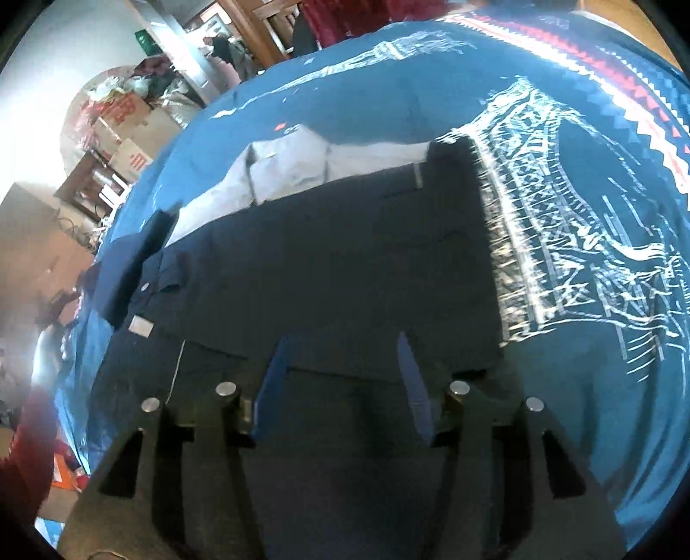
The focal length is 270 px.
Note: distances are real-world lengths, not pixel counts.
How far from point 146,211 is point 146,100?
179.7 centimetres

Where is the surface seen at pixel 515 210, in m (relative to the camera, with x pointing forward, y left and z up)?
(0.223, -0.175, 0.068)

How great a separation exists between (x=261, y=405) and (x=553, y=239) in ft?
0.876

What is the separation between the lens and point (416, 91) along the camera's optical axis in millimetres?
399

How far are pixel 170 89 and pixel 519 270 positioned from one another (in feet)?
8.808

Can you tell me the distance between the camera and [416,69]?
0.454 meters

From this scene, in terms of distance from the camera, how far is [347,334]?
212 mm

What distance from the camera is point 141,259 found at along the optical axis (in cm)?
40.1

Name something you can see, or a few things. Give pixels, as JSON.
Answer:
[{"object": "navy jacket", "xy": [327, 258]}]

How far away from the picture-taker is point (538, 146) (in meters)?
0.237

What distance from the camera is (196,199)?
43.0 cm

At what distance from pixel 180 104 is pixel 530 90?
2.414 metres

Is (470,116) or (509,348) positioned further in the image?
(470,116)

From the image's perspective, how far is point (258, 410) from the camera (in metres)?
0.072

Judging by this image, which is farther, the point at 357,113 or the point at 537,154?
the point at 357,113

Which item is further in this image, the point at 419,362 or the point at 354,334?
the point at 354,334

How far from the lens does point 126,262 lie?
0.395m

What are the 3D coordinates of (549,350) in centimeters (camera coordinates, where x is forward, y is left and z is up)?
(15.8, -16.3, -5.7)
